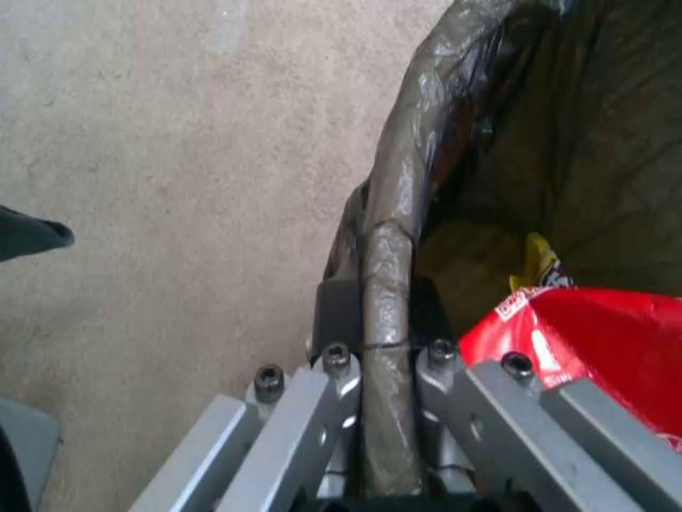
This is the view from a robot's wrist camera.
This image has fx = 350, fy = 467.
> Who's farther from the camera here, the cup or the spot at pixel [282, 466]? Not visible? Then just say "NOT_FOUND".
NOT_FOUND
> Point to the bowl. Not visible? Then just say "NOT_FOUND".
NOT_FOUND
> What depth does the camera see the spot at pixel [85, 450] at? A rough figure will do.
326 mm.
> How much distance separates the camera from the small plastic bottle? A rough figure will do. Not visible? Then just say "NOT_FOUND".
NOT_FOUND
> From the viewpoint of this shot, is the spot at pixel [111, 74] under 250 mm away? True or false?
False.
